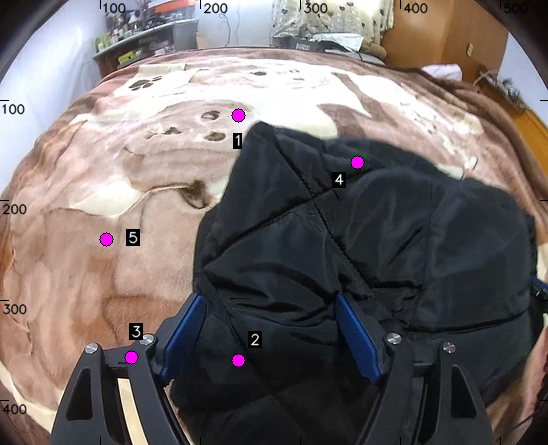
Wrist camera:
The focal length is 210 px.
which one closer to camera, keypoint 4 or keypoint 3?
keypoint 3

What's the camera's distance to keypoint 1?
308 mm

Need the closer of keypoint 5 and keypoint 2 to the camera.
keypoint 2

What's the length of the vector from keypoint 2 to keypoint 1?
345 mm

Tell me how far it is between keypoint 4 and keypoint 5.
255 mm

